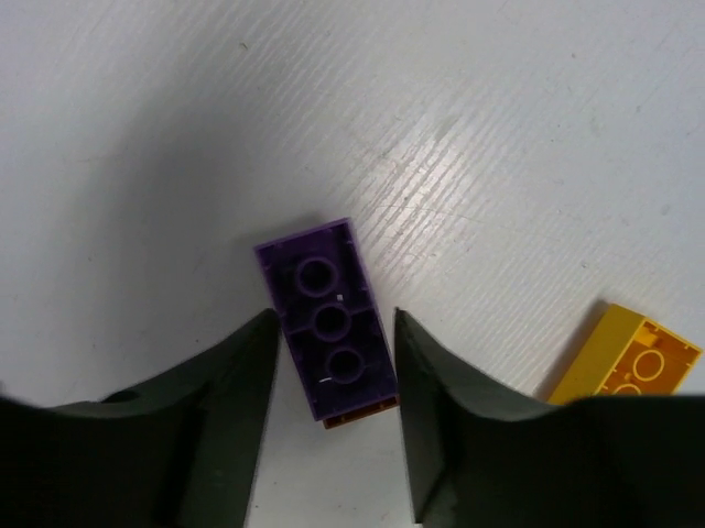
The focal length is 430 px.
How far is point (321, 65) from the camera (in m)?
0.154
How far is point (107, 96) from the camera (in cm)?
14.9
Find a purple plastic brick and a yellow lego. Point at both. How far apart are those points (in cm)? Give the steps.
Purple plastic brick: pixel (312, 268), depth ≈ 14.0 cm
Yellow lego: pixel (630, 356), depth ≈ 17.0 cm
Gap in the image plane ≈ 12.8 cm
Depth gap = 17.0 - 14.0 = 3.0 cm
Distance = √(gap in the image plane² + depth gap²) = √(12.8² + 3.0²) = 13.1 cm
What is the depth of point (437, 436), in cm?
7.5
